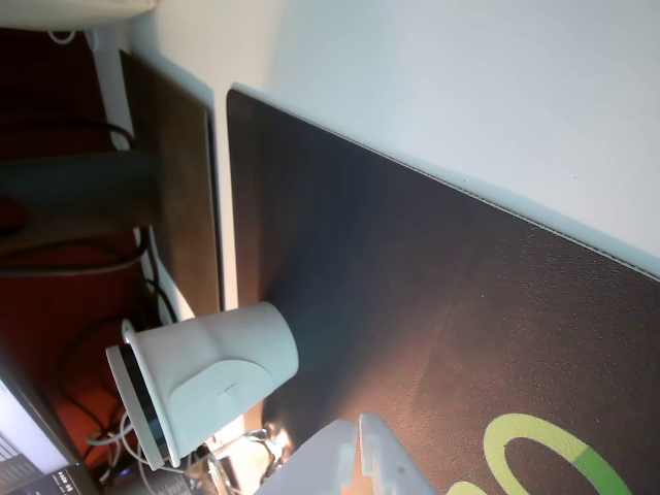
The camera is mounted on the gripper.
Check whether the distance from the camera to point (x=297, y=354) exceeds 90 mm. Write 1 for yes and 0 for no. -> 1
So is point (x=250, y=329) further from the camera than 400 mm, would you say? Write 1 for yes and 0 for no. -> 0
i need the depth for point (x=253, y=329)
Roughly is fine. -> 201 mm.
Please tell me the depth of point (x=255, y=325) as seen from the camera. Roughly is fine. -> 202 mm.
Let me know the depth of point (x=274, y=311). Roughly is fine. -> 216 mm.
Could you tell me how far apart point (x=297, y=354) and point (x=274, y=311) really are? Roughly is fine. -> 30 mm.
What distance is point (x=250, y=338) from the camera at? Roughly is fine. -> 198 mm.
